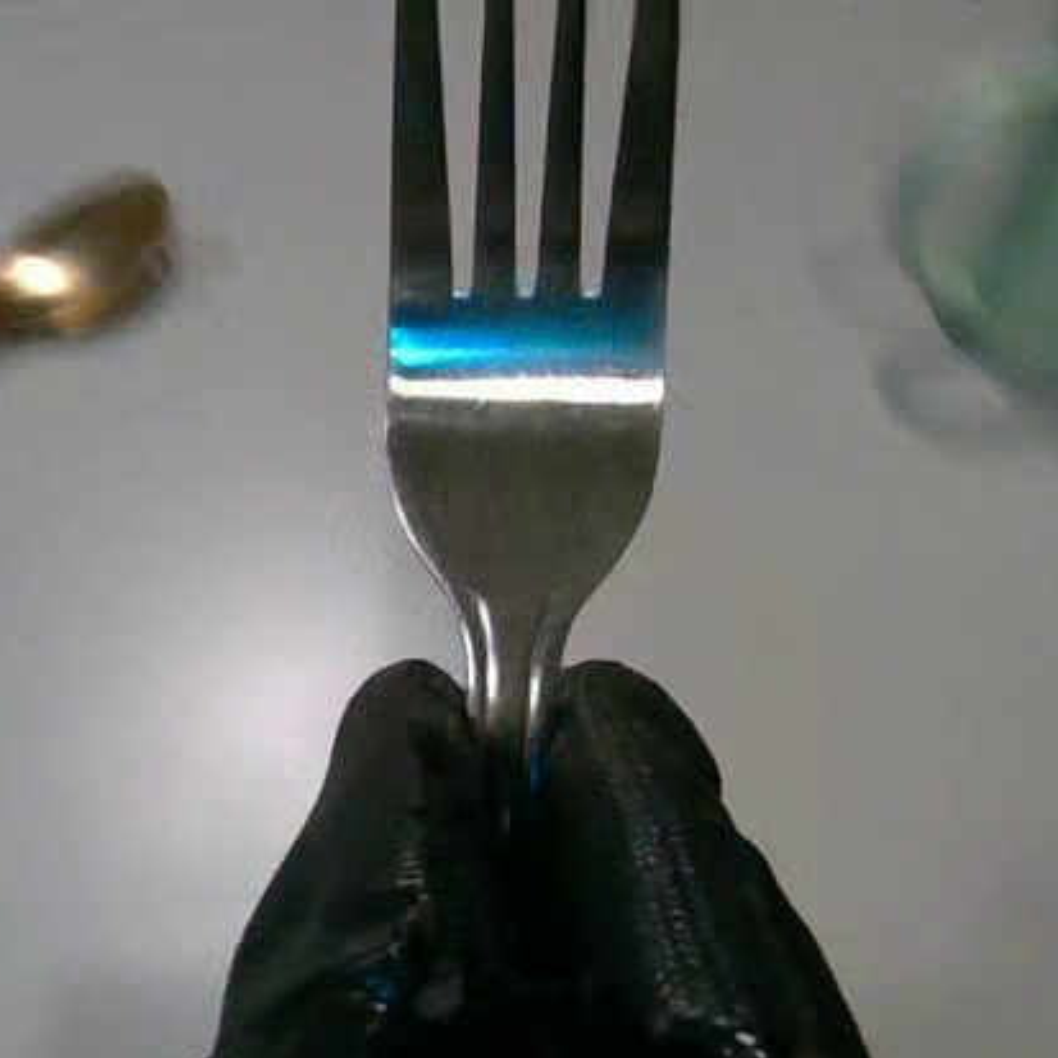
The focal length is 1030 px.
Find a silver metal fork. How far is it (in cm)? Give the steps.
Position in the image: (523, 395)
Edge pixels: (389, 411), (660, 417)
Apparent span = √((660 − 389)² + (417 − 411)²) = 271 px
Physical span ≈ 2.8 cm
Distance from the camera = focal length × physical span ÷ apparent span = 1030 × 2.8 ÷ 271 = 10.6 cm
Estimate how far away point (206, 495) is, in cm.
23.1
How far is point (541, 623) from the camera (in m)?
0.101
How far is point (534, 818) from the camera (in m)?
0.084
